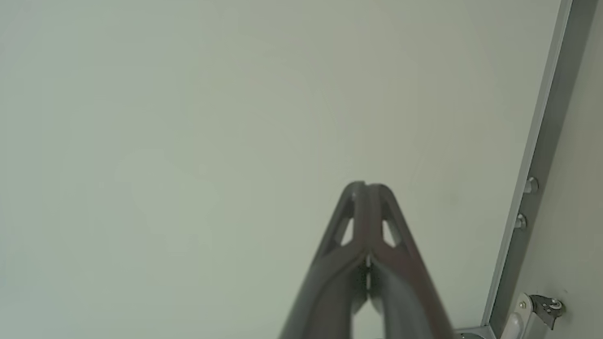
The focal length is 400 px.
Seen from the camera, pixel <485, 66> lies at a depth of 63 cm.
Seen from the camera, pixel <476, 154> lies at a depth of 71 cm.
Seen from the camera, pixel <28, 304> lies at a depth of 89 cm.
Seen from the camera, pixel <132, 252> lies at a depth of 83 cm.
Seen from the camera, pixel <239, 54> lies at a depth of 64 cm.
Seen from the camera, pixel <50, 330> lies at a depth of 94 cm.
